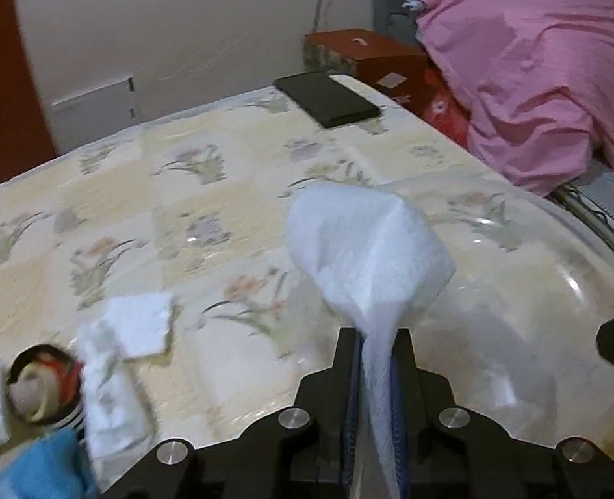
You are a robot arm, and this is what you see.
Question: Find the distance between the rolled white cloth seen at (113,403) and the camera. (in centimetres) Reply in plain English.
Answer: Looks like 19.7 centimetres.

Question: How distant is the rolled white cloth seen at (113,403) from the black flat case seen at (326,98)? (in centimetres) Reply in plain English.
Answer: It comes to 41.6 centimetres.

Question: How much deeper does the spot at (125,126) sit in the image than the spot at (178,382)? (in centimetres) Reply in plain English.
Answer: 139.8 centimetres, approximately.

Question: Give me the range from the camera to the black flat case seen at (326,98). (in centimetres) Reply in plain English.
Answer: I'd say 48.0 centimetres.

